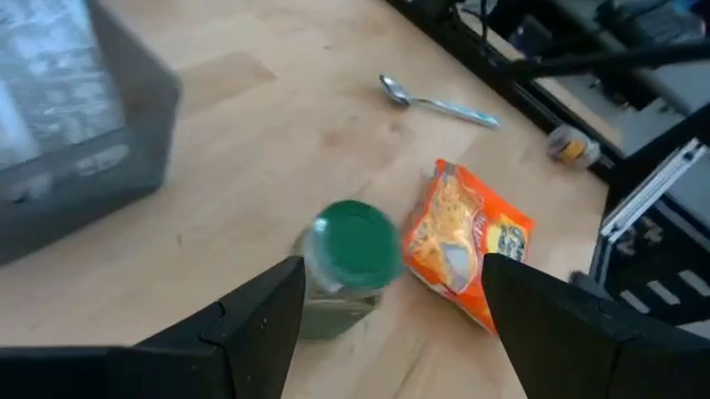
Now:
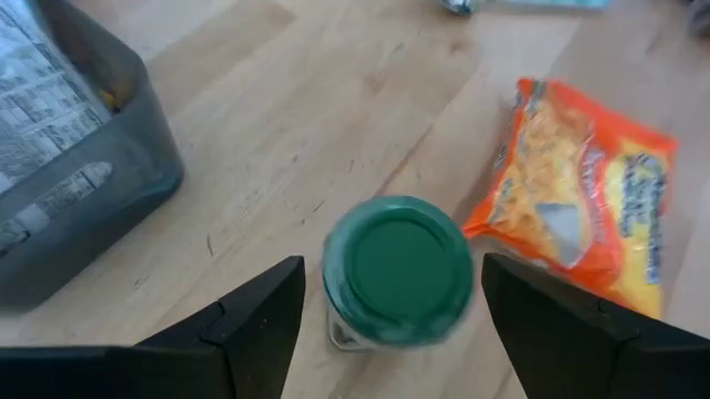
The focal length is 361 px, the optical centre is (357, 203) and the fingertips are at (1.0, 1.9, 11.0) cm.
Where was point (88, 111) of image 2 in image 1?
[110, 107]
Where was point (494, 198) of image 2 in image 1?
[412, 235]
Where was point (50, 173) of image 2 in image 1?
[72, 152]
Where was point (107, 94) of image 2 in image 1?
[127, 98]
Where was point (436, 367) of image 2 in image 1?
[357, 358]
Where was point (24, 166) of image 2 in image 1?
[52, 138]
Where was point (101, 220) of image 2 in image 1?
[89, 202]
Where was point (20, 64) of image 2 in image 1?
[73, 61]
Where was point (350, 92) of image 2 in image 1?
[310, 142]
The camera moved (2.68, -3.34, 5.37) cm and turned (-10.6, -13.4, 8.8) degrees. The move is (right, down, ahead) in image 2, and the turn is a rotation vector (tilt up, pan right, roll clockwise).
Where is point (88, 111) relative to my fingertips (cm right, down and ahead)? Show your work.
Match in image 1: (110, 107)
Lens distortion: small
Without the rotation = (110, 107) rotated by (10.6, 13.4, -8.8) degrees = (194, 79)
Parallax in x = 194 − 88 = 106 px
Pixels from centre = 194 − 357 = -163 px
Depth = (focal length × move right − pixels from centre × move ahead) ÷ parallax = (361 × 2.68 − (-163) × 5.37) ÷ 106 = (967.48 − (-875.31)) ÷ 106 = 1842.79 ÷ 106 = 17.4 cm
Right of the camera ≈ -13.2 cm
Down from the camera ≈ -4.5 cm
Offset = (right, down, depth) − fingertips = (-13.2, -4.5, 17.4) − (1.0, 1.9, 11.0) = (-14.2, -6.4, 6.4) cm
Between the fingers? no
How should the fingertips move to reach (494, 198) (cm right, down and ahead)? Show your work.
Match in image 1: (412, 235)
Lens distortion: small
Without the rotation = (412, 235) rotated by (10.6, 13.4, -8.8) degrees = (503, 152)
Parallax in y = 152 − 198 = -46 px
Pixels from centre = 152 − 203 = -51 px
Depth = (focal length × move down − pixels from centre × move ahead) ÷ parallax = (361 × (-3.34) − (-51) × 5.37) ÷ (-46) = (-1205.74 − (-273.87)) ÷ (-46) = -931.87 ÷ (-46) = 20.3 cm
Right of the camera = (x − centre x) × depth ÷ focal length = (494 − 357) × 20.3 ÷ 361 = 7.7 cm
Down from the camera = (y − centre y) × depth ÷ focal length = (198 − 203) × 20.3 ÷ 361 = -0.3 cm
Offset = (right, down, depth) − fingertips = (7.7, -0.3, 20.3) − (1.0, 1.9, 11.0) = (6.7, -2.2, 9.3) cm
Between the fingers? no
